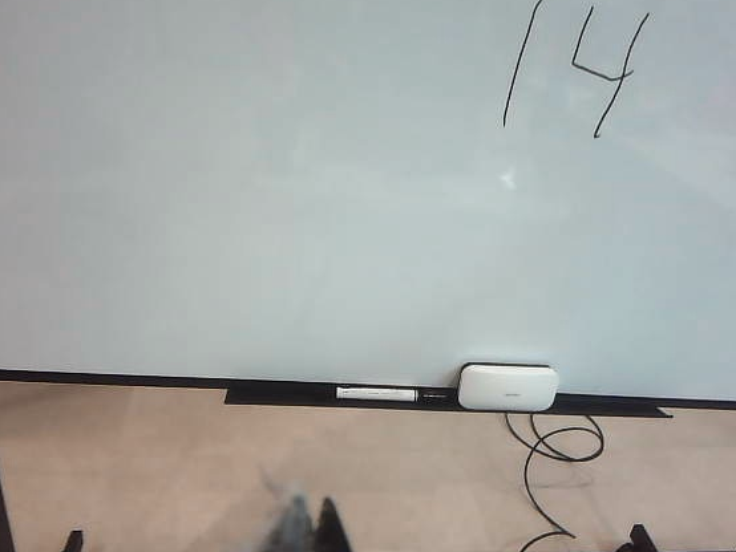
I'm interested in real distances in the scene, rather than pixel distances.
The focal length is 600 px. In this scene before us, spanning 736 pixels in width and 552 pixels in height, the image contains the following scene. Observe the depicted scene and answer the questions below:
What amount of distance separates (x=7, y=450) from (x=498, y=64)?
1.522m

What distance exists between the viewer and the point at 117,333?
2.383 feet

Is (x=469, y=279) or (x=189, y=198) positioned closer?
(x=189, y=198)

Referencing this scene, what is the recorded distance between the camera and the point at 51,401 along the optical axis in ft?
5.563

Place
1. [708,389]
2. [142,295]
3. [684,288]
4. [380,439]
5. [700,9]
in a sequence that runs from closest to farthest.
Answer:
[700,9], [142,295], [684,288], [708,389], [380,439]

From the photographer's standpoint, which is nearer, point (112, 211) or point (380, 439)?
point (112, 211)

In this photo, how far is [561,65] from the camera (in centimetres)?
62.5

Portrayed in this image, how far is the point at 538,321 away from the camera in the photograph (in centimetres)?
77.2

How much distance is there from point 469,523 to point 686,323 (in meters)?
0.878

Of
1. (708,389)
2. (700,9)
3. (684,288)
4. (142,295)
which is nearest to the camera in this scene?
(700,9)

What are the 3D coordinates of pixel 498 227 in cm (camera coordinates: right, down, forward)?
(15.3, -5.7, 70.5)

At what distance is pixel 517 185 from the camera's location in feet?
2.239

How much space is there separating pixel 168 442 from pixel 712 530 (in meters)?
1.419

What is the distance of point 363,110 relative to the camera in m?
0.629

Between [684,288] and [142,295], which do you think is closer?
[142,295]

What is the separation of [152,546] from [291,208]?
3.311 feet

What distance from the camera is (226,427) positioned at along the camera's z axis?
1.676 m

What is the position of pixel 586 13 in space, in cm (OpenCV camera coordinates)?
(21.7, -26.1, 60.4)

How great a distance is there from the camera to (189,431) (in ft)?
5.397

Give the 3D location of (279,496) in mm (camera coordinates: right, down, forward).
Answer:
(-216, 542, 1478)

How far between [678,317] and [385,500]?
947 mm

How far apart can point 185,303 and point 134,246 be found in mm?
88

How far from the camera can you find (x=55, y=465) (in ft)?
4.905
